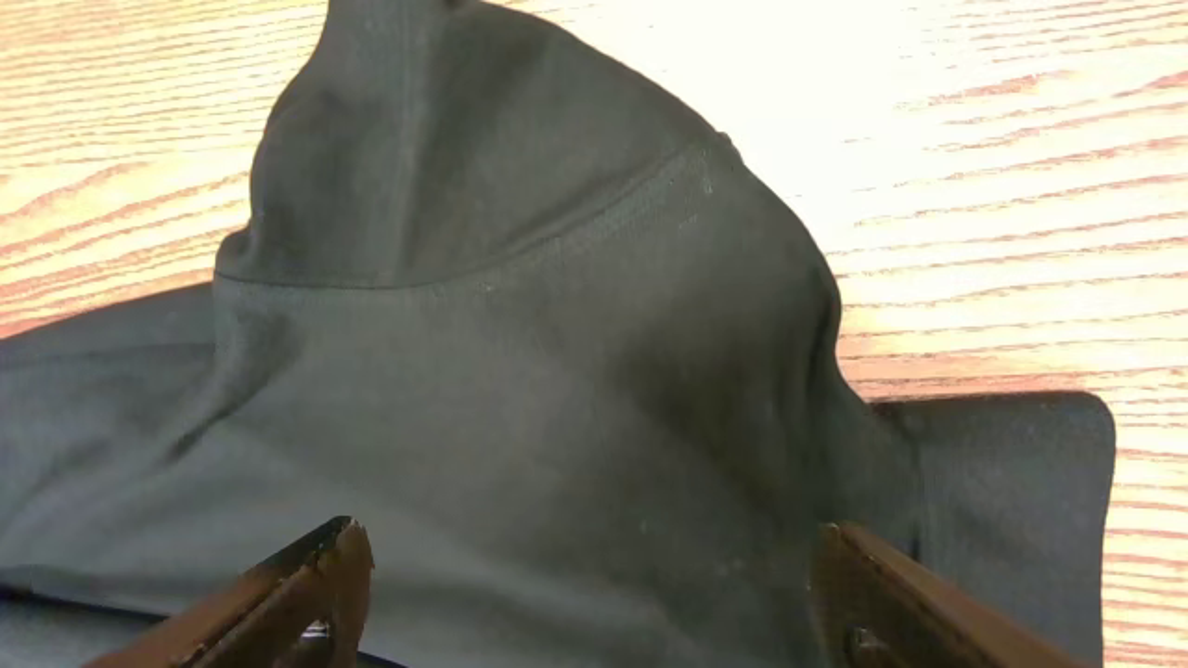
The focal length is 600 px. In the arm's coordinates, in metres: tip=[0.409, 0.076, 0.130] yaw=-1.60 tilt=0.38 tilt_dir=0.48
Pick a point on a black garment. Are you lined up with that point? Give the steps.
Black garment: pixel (492, 359)
Where the gripper would land: (660, 390)
Gap right in the picture: about -0.068 m
Gap up in the picture: about 0.009 m
Picture right, in the arm's axes = (cos(yaw), sin(yaw)) = (cos(-1.60), sin(-1.60)) = (-0.029, -1.000)
Picture up, in the arm's axes = (-sin(yaw), cos(yaw)) = (1.000, -0.029)
Move = gap right * picture right + gap up * picture up = -0.068 * (-0.029, -1.000) + 0.009 * (1.000, -0.029) = (0.011, 0.068) m
Goal = tip + move = (0.409, 0.076) + (0.011, 0.068) = (0.420, 0.144) m
Length of the move = sqrt(0.011^2 + 0.068^2) = 0.069 m
Lined up (within 0.02 m)? 0.069 >= 0.02, so no
